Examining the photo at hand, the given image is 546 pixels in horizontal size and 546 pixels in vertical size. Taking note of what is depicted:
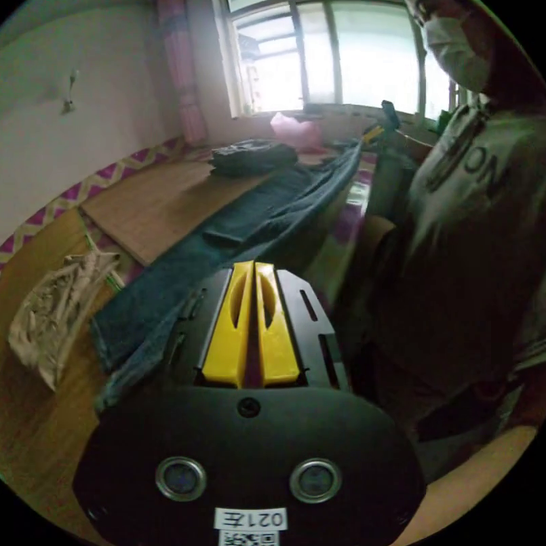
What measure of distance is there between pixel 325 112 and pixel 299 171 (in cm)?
84.6

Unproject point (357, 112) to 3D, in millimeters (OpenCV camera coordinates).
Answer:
(668, -1178, 1040)

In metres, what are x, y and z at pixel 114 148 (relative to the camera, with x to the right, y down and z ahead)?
(-1.467, -1.153, 1.152)

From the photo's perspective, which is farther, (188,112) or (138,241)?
(188,112)

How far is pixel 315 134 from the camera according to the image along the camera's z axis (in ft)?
3.563

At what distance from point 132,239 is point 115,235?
13.2 cm

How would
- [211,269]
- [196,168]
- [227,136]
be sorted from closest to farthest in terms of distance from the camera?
[211,269], [196,168], [227,136]

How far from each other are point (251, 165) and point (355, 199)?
1.639 ft

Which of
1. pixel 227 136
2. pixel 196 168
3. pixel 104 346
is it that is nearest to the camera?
pixel 104 346

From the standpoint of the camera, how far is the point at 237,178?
85.0 centimetres

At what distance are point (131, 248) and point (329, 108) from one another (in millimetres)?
1604

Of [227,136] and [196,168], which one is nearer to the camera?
[196,168]

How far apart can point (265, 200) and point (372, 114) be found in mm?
1243

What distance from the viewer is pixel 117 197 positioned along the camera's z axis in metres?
0.914

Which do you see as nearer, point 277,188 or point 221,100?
point 277,188

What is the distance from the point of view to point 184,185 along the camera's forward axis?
2.860 ft

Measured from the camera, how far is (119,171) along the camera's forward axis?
4.202 feet

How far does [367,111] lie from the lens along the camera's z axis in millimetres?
1013

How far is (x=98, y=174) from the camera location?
1119mm

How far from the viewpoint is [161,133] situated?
1.475 meters

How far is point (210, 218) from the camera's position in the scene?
602 mm

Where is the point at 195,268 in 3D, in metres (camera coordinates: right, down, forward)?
(-0.188, -0.010, 0.440)

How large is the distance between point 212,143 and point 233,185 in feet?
4.731
